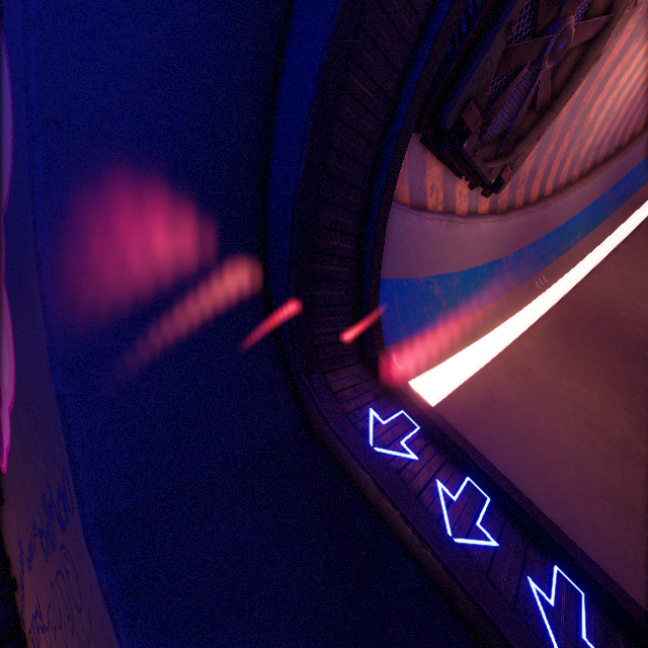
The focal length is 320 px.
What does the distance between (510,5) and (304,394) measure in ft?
23.0

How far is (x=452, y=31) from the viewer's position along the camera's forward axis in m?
5.24

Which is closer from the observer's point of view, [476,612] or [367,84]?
[476,612]

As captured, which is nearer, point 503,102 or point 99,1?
point 99,1

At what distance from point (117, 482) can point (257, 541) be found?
4.32 ft

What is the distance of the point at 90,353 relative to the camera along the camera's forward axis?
2.94 m

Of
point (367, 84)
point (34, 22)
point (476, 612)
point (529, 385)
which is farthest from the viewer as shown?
point (529, 385)

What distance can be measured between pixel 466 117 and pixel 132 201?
246 inches

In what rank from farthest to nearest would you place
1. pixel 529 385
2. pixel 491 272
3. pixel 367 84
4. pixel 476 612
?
pixel 491 272, pixel 529 385, pixel 367 84, pixel 476 612

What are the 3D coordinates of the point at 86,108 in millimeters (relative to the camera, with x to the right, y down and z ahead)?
(-2148, -1947, 2932)

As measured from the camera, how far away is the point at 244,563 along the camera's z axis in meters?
2.76

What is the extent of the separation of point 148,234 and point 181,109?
1.43 meters

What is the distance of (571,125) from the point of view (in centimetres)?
1366

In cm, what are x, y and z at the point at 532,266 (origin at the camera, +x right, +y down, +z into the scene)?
(1019, -280, 1587)

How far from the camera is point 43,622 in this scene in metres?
3.69

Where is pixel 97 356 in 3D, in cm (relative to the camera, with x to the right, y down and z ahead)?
(-208, 30, 297)

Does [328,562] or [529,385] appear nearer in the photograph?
[328,562]

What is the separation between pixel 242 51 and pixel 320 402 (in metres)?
4.46

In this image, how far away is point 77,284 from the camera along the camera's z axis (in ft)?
9.77

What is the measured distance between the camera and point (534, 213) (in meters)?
14.8

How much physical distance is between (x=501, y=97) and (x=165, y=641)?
409 inches

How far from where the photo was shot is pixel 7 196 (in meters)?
3.30

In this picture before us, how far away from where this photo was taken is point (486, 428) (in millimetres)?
7668
